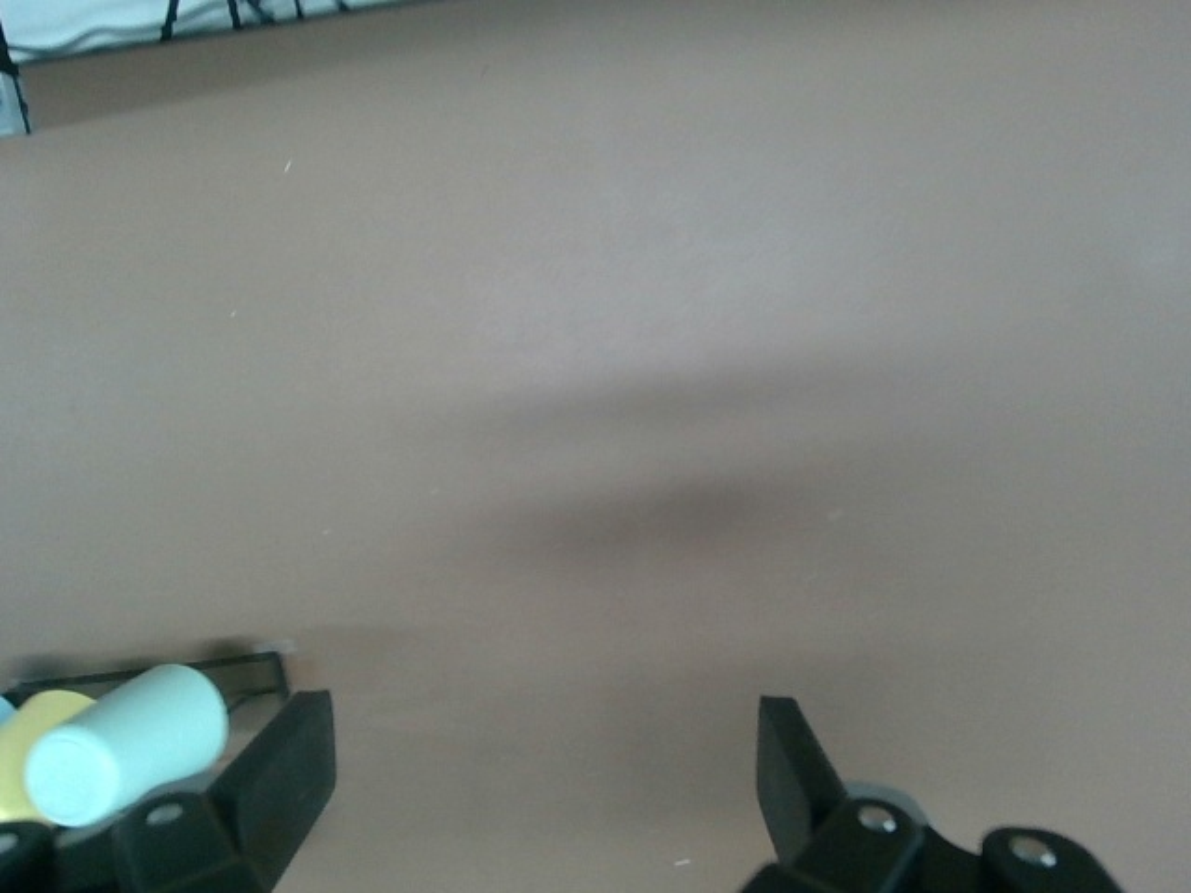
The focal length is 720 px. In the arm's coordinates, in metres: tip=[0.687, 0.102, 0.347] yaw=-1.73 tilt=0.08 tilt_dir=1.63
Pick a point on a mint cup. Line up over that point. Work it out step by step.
Mint cup: at (127, 745)
Going straight down, the gripper lands at: (621, 467)
Gap right in the image ≈ -0.275 m
Gap up in the image ≈ -0.138 m
Image right, in the arm's axes = (cos(yaw), sin(yaw)) = (cos(-1.73), sin(-1.73)) = (-0.159, -0.987)
Image up, in the arm's axes = (-sin(yaw), cos(yaw)) = (0.987, -0.159)
Move = gap right * image right + gap up * image up = -0.275 * (-0.159, -0.987) + (-0.138) * (0.987, -0.159) = (-0.092, 0.293) m
Target = tip + move = (0.687, 0.102) + (-0.092, 0.293) = (0.595, 0.395) m
Distance to move = sqrt((-0.092)^2 + 0.293^2) = 0.307 m
Lined up before the move (within 0.02 m)? 0.307 >= 0.02, so no
